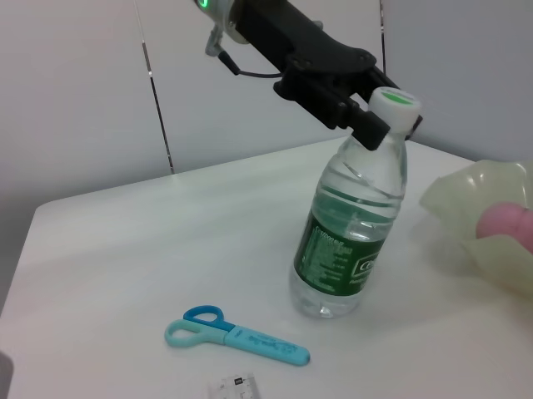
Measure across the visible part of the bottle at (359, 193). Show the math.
Physical span ≈ 18.7 cm
Endpoints: (307, 313), (404, 92)
Span in the image = √((404 − 307)² + (313 − 92)²) = 241 px
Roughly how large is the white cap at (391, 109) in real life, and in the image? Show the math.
Physical span ≈ 3.2 cm
Endpoints: (370, 98), (415, 121)
Span in the image = √((415 − 370)² + (121 − 98)²) = 51 px
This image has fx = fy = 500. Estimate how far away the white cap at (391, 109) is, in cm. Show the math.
Depth = focal length × physical span / span in the image = 500 × 3.2 / 51 = 31.4 cm
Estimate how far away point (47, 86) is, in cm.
76.0
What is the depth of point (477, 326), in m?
0.366
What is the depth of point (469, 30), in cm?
67.1
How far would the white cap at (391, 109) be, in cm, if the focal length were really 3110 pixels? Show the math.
Depth = focal length × physical span / span in the image = 3110 × 3.2 / 51 = 195.1 cm
